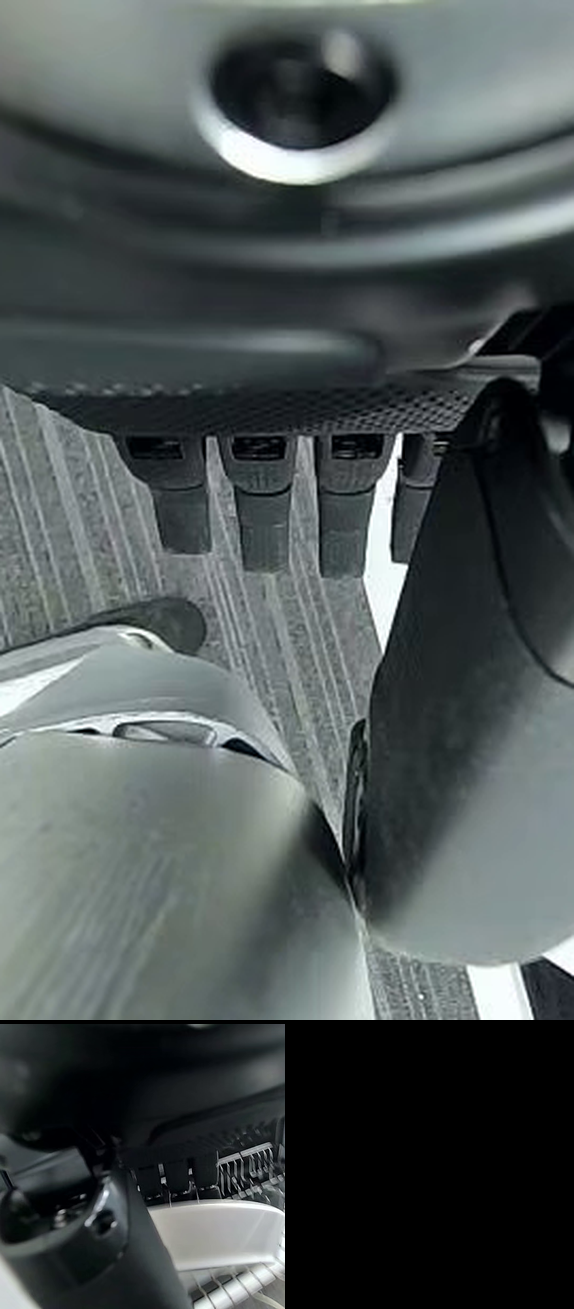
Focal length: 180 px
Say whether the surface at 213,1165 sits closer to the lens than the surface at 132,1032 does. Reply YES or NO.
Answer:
NO
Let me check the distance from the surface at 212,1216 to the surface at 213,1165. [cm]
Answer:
3.1 centimetres
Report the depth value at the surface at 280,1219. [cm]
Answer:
11.7 centimetres
